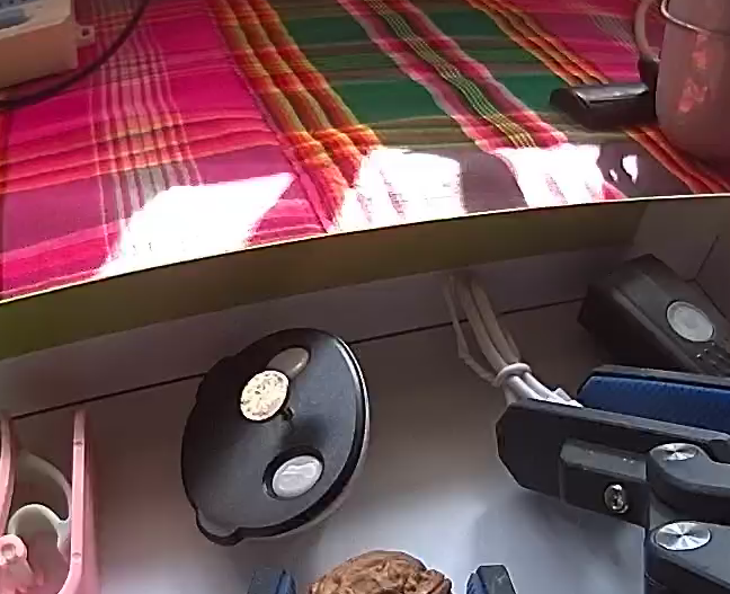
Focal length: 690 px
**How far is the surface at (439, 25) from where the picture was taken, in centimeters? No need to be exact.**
I'd say 34 cm.

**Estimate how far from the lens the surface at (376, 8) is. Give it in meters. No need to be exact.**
Looks like 0.35 m.

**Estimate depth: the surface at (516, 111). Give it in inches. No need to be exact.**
Somewhere near 11 in.

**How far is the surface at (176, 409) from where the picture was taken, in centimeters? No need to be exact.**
It's roughly 15 cm from the lens.

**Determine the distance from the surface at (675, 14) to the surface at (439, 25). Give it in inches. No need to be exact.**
Best guess: 5 in.

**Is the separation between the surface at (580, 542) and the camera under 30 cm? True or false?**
True.

